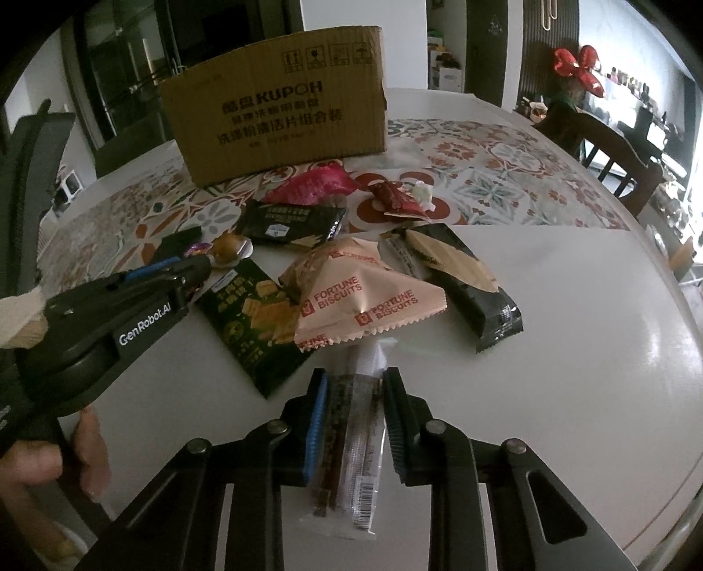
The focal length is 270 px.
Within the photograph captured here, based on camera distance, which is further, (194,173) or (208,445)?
(194,173)

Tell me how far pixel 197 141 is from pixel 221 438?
0.934 feet

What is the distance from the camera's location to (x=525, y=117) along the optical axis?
1529mm

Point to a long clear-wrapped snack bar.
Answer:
(352, 435)

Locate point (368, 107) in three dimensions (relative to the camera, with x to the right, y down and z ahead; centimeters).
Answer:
(1.3, -19.5, 22.0)

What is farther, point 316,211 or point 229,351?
point 316,211

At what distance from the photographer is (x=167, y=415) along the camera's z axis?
12.1 cm

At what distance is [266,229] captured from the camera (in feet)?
0.609

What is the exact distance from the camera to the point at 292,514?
0.092 metres

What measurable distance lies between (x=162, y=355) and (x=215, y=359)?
4.7cm

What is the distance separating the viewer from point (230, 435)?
11.6cm

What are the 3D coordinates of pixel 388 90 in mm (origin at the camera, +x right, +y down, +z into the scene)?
(81, -528, 519)

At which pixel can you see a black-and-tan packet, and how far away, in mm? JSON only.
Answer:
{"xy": [457, 277], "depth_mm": 139}

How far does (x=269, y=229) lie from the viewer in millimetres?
185

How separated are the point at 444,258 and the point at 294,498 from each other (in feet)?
0.481

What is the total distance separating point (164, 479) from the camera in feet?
0.158

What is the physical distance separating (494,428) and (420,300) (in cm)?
7.3

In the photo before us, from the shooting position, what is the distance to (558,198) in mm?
215

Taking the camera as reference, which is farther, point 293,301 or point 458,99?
point 458,99
